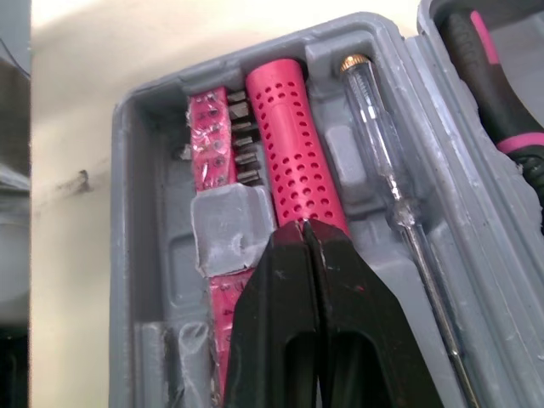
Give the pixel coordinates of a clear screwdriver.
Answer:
[382,162]

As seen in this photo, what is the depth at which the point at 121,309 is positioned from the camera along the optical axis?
103 mm

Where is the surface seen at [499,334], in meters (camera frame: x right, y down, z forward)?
(0.052, 0.030, 0.074)

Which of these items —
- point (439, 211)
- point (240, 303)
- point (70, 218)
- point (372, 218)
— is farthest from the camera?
point (70, 218)

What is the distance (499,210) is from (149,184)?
0.12 metres

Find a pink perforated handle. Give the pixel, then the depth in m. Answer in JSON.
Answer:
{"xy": [293, 156], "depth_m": 0.112}

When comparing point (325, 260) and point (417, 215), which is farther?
point (417, 215)

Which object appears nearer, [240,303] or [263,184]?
[240,303]

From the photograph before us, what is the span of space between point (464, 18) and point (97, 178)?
0.500 feet

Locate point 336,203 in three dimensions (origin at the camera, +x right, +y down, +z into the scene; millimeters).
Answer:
(21, -1, 109)

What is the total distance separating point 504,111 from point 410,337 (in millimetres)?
79

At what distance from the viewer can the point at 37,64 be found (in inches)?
7.14

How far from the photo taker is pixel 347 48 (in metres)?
0.12

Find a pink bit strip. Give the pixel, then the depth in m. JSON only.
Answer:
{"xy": [213, 153], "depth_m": 0.119}

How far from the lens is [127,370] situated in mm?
96

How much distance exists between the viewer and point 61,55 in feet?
0.58

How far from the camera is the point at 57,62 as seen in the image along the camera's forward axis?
0.18m

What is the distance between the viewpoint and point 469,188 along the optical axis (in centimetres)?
8.7

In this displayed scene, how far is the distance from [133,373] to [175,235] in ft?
0.15

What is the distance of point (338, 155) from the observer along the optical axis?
0.11 meters
